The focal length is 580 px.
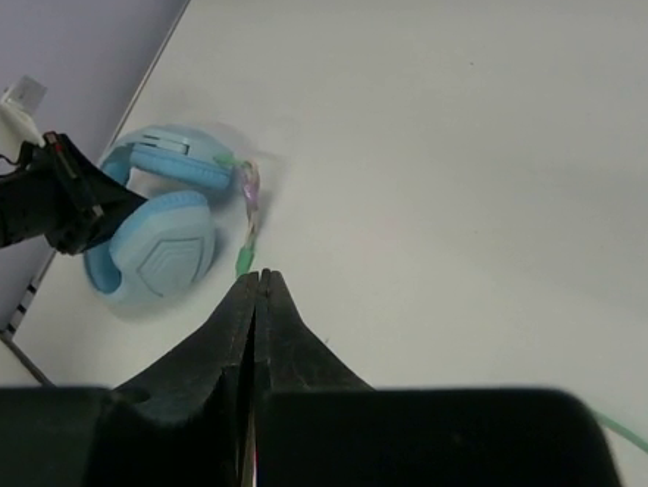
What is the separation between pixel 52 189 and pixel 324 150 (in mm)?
245

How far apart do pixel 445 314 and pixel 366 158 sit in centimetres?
16.1

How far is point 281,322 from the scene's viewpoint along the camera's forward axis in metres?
0.107

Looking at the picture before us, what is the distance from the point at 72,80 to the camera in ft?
2.430

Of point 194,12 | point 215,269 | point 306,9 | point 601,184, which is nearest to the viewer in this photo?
point 601,184

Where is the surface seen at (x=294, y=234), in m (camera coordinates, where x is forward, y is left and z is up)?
(0.535, 0.028, 0.008)

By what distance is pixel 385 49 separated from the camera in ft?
1.810

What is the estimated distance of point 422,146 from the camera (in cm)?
49.3

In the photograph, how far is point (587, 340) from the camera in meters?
0.382

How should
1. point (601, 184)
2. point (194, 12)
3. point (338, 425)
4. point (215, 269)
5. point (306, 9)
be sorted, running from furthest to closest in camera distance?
point (194, 12) > point (306, 9) > point (215, 269) > point (601, 184) > point (338, 425)

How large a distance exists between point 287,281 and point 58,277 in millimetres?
357

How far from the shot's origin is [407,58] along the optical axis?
53.4 centimetres

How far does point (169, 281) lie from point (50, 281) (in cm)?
26.3

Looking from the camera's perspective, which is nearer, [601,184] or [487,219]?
[601,184]

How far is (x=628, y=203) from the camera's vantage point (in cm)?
39.5

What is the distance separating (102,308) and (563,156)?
1.625 ft

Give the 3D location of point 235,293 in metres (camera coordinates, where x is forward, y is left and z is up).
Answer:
(0.124, 0.019, -0.011)

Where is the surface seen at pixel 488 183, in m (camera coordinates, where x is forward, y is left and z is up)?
(0.452, -0.125, 0.046)

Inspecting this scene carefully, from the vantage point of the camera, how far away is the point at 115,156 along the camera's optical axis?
0.576 meters

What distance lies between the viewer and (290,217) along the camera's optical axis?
1.789 feet

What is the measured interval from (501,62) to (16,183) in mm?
408

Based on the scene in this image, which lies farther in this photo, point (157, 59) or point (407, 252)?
point (157, 59)
